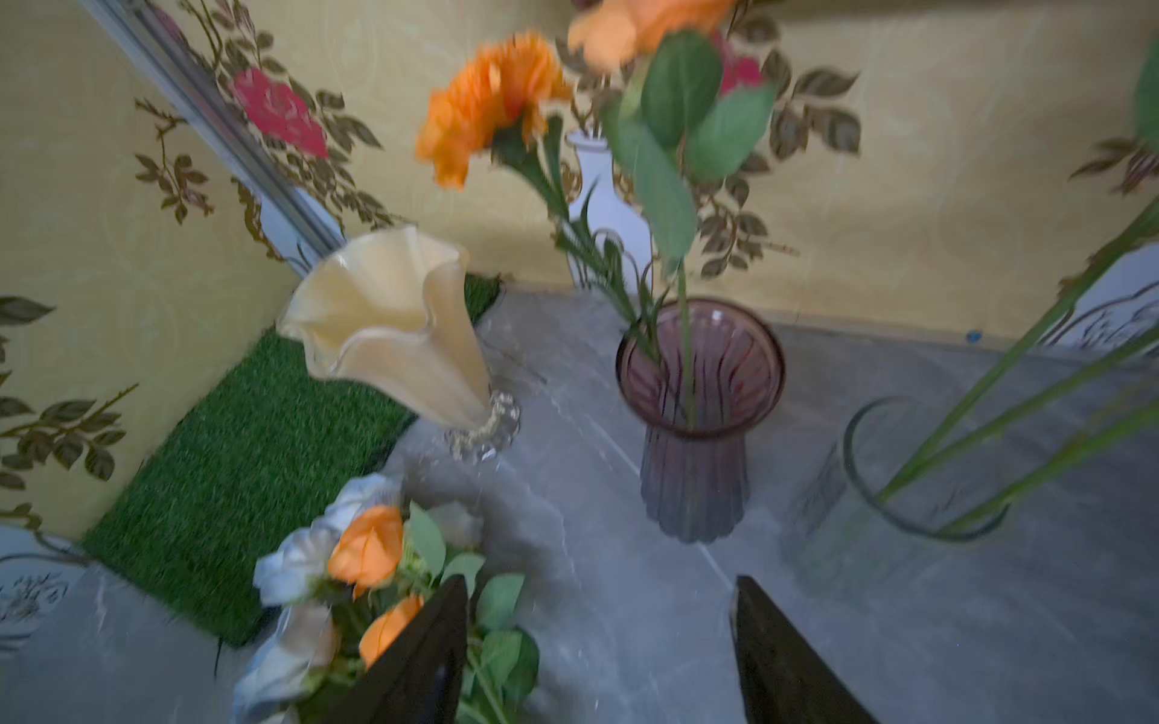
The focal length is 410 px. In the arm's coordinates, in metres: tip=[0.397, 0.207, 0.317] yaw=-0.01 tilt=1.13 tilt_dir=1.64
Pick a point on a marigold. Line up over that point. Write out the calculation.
Marigold: at (513, 76)
Going straight down, the gripper lands at: (656, 671)
Offset right in the picture ≈ -0.029 m
Offset up in the picture ≈ 0.175 m
Picture right, in the arm's axes = (cos(yaw), sin(yaw)) = (cos(-0.01), sin(-0.01)) = (1.000, -0.010)
Picture up, in the arm's axes = (-sin(yaw), cos(yaw)) = (0.010, 1.000)
Move = offset right × picture right + offset up × picture up = -0.029 × (1.000, -0.010) + 0.175 × (0.010, 1.000) = (-0.027, 0.175) m
New position = tip + move = (0.397, 0.207) + (-0.027, 0.175) = (0.370, 0.382) m
Distance to move = √((-0.027)² + 0.175²) = 0.177 m
Lined up before moving (within 0.02 m)? 0.177 ≥ 0.02, so no
